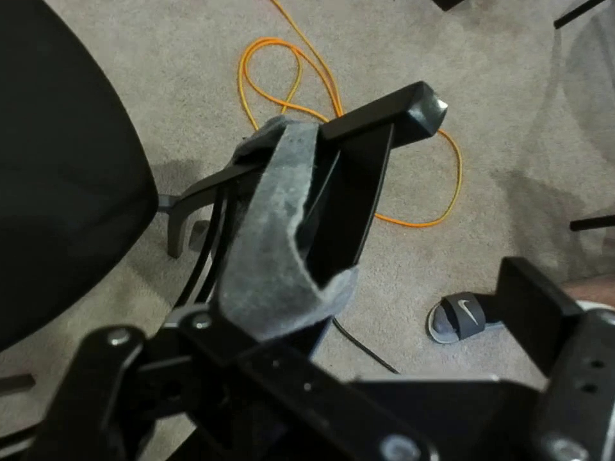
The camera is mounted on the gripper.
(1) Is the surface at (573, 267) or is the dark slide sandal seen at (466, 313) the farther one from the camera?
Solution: surface at (573, 267)
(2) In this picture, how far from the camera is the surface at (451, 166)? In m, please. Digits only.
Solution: 1.41
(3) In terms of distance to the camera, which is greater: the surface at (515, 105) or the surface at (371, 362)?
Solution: surface at (515, 105)
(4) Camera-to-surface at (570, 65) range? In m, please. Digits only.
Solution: 1.68
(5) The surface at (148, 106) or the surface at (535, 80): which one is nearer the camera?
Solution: surface at (148, 106)
